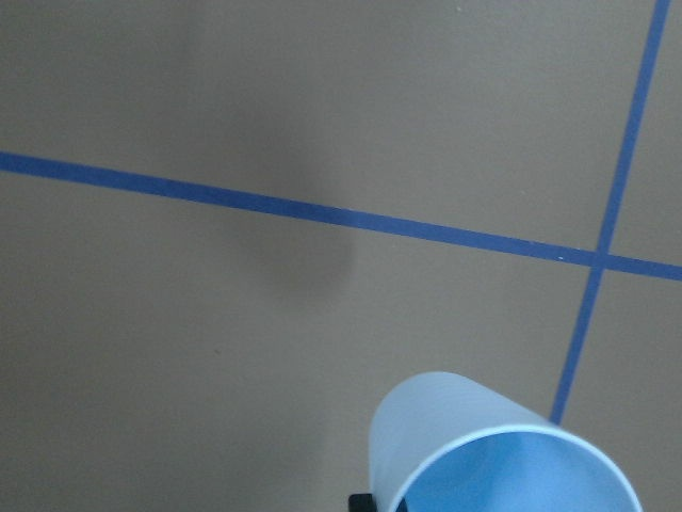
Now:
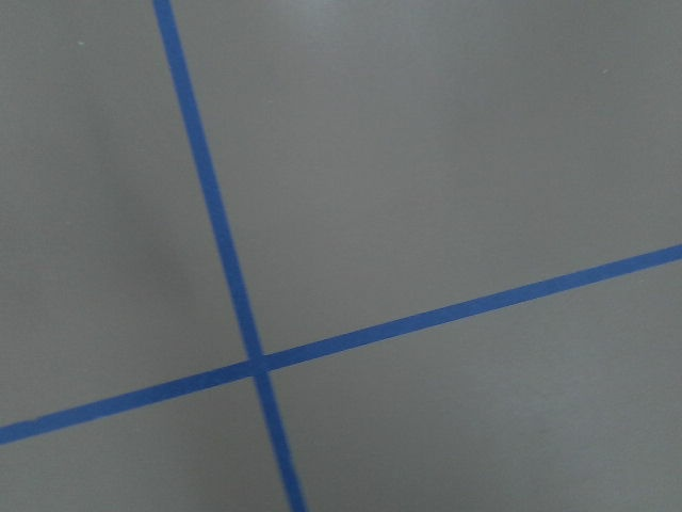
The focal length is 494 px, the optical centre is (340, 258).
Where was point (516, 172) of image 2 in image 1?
[307, 69]
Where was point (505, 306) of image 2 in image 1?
[237, 208]
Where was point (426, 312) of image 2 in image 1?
[144, 175]
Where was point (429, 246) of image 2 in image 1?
[175, 105]
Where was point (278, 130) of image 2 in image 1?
out of view
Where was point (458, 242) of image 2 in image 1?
[210, 116]
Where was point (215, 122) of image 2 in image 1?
out of view
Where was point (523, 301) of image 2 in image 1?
[259, 212]
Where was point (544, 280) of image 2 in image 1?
[291, 199]
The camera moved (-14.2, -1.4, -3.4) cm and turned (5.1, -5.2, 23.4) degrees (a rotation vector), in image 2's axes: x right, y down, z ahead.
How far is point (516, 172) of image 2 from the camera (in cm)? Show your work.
Match in image 1: (307, 69)
Lens distortion: small
Without the rotation = (307, 69) rotated by (-5.1, 5.2, -23.4) degrees = (290, 137)
Disparity in x = 290 - 516 = -226 px
Pixels from centre = 290 - 340 = -50 px
Depth = (focal length * move right - pixels from centre * move ahead) / disparity = (494 * (-14.2) - (-50) * (-3.4)) / (-226) = (-7014.8 - 170) / (-226) = -7184.8 / (-226) = 31.8 cm
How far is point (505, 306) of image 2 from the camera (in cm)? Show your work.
Match in image 1: (237, 208)
Lens distortion: small
Without the rotation = (237, 208) rotated by (-5.1, 5.2, -23.4) degrees = (280, 287)
Disparity in x = 280 - 505 = -225 px
Pixels from centre = 280 - 340 = -60 px
Depth = (focal length * move right - pixels from centre * move ahead) / disparity = (494 * (-14.2) - (-60) * (-3.4)) / (-225) = (-7014.8 - 204) / (-225) = -7218.8 / (-225) = 32.1 cm
